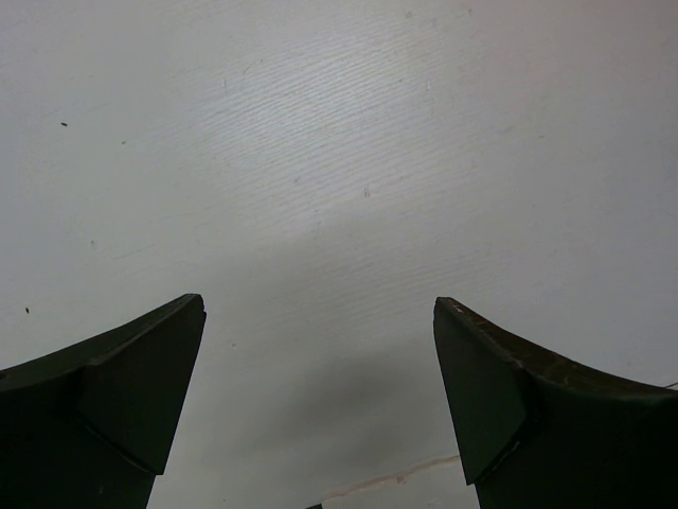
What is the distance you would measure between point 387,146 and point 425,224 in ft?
0.192

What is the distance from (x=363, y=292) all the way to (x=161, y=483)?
0.208m

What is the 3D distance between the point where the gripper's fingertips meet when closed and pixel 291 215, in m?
0.147

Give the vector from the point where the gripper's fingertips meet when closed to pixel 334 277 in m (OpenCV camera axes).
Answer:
(0.008, -0.004, 0.141)

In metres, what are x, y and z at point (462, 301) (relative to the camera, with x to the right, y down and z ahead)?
(0.092, 0.030, 0.289)

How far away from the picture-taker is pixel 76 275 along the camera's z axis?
0.295 m

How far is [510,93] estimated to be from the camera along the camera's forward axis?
10.91 inches

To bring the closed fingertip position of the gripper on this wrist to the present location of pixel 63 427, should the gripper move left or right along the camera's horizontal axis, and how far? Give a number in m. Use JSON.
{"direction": "left", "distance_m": 0.043}

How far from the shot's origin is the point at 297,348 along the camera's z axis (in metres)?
0.295

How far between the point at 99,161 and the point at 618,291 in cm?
37.3

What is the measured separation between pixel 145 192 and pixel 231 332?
11.5cm

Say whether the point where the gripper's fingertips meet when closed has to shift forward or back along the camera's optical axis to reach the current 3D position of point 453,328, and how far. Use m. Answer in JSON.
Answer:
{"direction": "back", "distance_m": 0.025}

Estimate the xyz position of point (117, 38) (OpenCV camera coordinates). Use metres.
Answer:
(-0.146, -0.150, 0.281)

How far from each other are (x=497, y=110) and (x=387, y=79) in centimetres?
7.7

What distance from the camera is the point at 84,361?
0.281 ft

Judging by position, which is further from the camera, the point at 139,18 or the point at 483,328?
the point at 139,18

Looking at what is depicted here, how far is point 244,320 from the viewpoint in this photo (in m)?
0.295

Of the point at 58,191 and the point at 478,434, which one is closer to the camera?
the point at 478,434

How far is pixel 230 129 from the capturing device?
0.284m

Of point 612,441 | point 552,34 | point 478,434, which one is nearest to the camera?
point 612,441

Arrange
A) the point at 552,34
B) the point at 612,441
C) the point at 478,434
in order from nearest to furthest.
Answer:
the point at 612,441 → the point at 478,434 → the point at 552,34

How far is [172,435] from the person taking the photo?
124 millimetres

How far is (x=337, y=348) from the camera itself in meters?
0.294

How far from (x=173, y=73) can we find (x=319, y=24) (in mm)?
104

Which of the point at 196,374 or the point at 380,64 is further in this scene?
the point at 196,374

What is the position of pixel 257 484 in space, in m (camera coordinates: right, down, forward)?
(-0.054, 0.167, 0.305)

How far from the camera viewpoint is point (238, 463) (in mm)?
304
